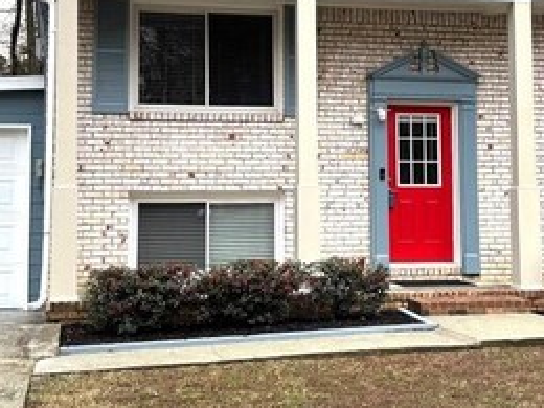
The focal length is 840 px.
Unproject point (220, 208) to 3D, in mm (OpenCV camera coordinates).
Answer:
(-581, 34, 9812)

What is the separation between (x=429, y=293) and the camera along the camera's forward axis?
30.1 feet

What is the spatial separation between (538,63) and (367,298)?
13.0 feet

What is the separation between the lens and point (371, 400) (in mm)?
5572

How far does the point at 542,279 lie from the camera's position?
9.64 m

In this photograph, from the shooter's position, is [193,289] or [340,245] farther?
[340,245]

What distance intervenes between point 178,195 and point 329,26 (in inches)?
105

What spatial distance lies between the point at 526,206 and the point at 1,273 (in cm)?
587

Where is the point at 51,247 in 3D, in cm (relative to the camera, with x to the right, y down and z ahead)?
(-215, 41, 846)

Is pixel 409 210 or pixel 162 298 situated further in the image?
pixel 409 210

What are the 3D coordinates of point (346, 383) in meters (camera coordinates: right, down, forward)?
(0.53, 1.25, 6.03)

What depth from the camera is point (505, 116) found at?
10153mm

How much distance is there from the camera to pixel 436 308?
8.97 m

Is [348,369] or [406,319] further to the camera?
[406,319]

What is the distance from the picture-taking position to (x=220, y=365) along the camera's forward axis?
265 inches

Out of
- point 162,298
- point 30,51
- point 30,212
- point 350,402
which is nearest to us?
point 350,402

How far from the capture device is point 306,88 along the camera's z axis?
347 inches

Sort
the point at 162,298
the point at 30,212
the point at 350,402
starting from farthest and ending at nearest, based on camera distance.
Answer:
the point at 30,212
the point at 162,298
the point at 350,402

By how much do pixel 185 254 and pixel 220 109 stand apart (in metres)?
1.69

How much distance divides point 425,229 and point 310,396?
15.7ft

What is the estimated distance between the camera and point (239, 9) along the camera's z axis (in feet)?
32.1

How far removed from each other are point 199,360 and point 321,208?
3.37 metres

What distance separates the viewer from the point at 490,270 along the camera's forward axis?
1009 centimetres
